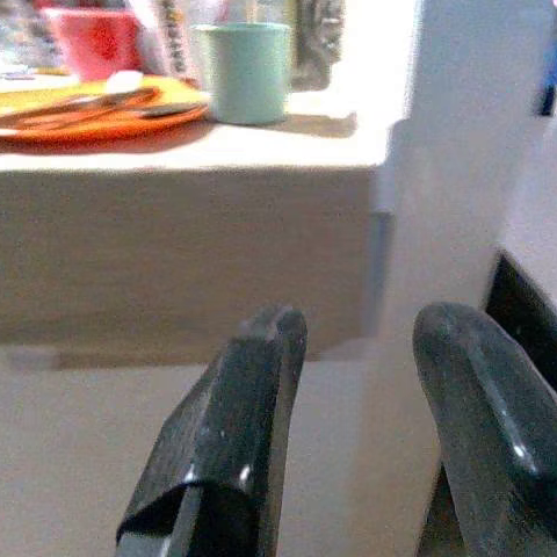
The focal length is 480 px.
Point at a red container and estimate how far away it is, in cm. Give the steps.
Location: (95, 40)
Endpoints: (56, 45), (139, 40)
Size in the image = sqrt((139 - 56)**2 + (45 - 40)**2) = 83 px
Actual size ~ 10.2 cm
Distance = focal length * actual size / size in the image = 480 * 10.2 / 83 = 59.0 cm
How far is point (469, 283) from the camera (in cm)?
41.4
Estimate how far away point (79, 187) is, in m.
0.33
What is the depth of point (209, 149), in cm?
36.6
